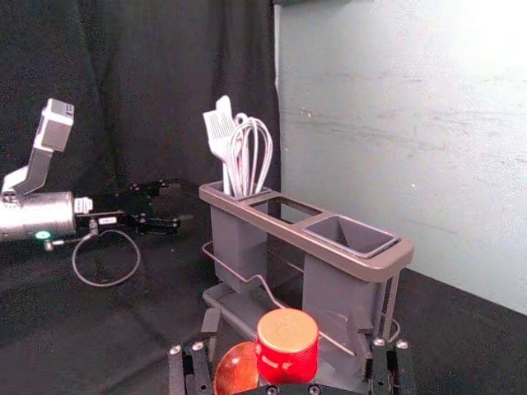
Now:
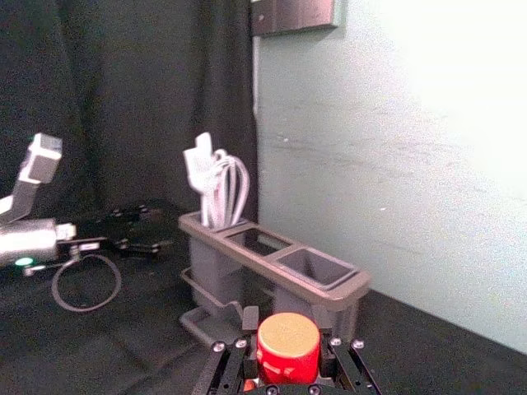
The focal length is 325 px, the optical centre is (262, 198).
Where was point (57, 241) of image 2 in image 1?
[75, 214]
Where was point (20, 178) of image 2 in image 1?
[35, 146]
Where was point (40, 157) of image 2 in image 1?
[53, 122]
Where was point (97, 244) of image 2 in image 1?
[116, 218]
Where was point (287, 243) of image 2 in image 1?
[317, 210]
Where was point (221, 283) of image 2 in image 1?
[244, 256]
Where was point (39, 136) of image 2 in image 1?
[51, 100]
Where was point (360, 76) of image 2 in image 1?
[390, 41]
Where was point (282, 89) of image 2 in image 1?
[304, 60]
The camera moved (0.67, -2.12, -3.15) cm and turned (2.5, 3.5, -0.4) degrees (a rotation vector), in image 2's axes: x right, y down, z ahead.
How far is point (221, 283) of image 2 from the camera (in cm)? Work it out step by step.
Match in image 1: (244, 256)
Lens distortion: small
Corrected for the turn = (244, 256) rotated by (-2.5, -3.5, 0.4) degrees = (223, 271)
Disparity in y = 271 - 283 = -12 px
Pixels from centre = 271 - 198 = 73 px
Depth = (focal length × move down - pixels from centre × move ahead) / disparity = (325 × (-2.12) - 73 × (-3.15)) / (-12) = (-689 - (-229.95)) / (-12) = -459.05 / (-12) = 38.3 cm
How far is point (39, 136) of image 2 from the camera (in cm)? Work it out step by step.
Match in image 1: (51, 100)
Lens distortion: small
Corrected for the turn = (51, 100) rotated by (-2.5, -3.5, 0.4) degrees = (25, 110)
Disparity in y = 110 - 136 = -26 px
Pixels from centre = 110 - 198 = -88 px
Depth = (focal length × move down - pixels from centre × move ahead) / disparity = (325 × (-2.12) - (-88) × (-3.15)) / (-26) = (-689 - 277.2) / (-26) = -966.2 / (-26) = 37.2 cm
